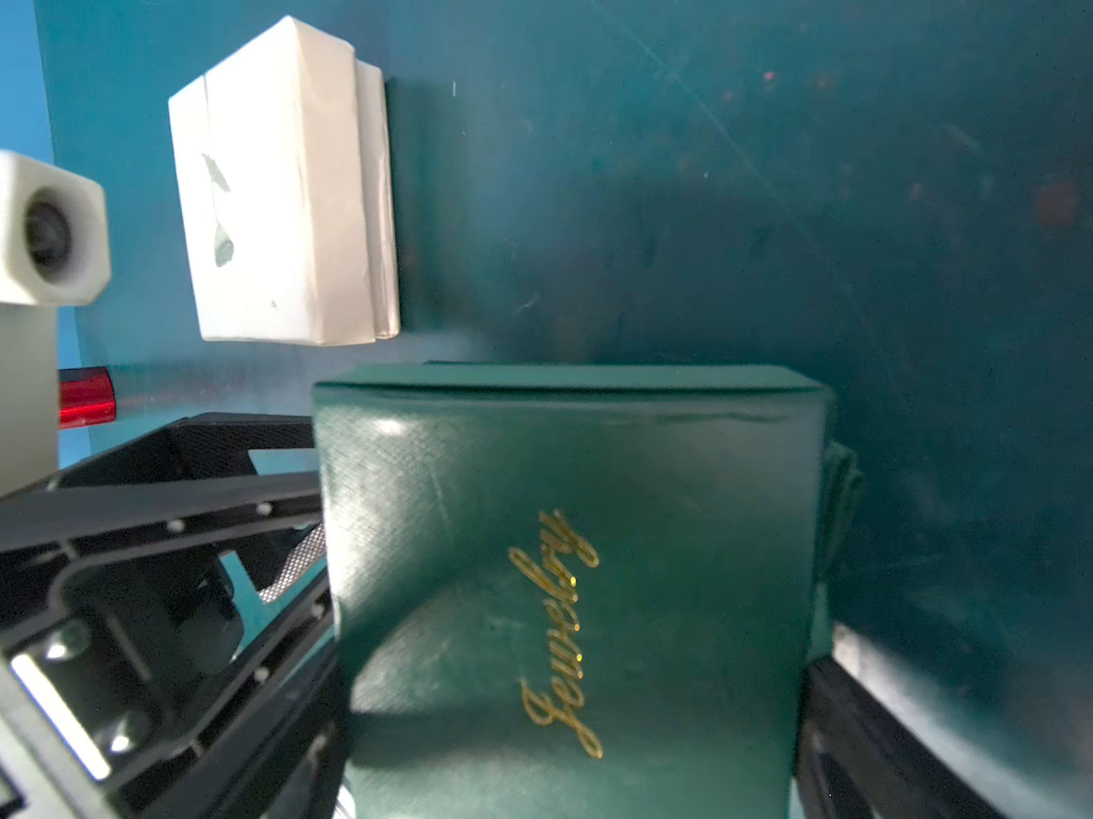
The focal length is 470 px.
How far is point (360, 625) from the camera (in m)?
0.080
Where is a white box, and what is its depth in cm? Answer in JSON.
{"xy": [282, 121], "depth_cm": 14.1}
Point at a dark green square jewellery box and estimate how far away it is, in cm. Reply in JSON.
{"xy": [577, 537], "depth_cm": 7.4}
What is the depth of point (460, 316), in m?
0.159
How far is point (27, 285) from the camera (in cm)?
10.4
